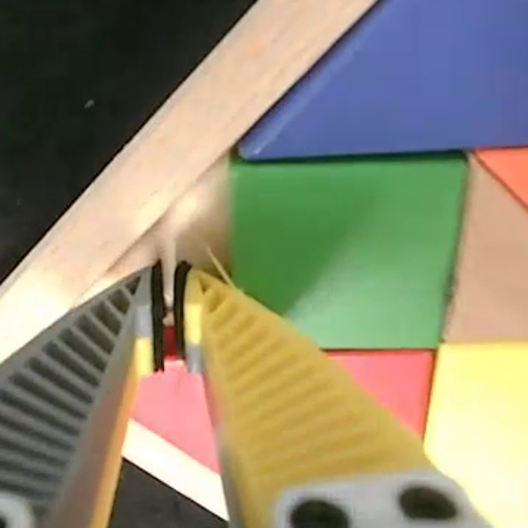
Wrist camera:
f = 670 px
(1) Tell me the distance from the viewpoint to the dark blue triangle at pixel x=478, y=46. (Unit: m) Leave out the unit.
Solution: 0.106
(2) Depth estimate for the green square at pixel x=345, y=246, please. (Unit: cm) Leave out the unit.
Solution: 12.5
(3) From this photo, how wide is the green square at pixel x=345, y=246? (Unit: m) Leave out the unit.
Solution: 0.041
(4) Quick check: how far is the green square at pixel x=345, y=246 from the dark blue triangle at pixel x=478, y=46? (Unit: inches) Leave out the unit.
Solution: 1.6
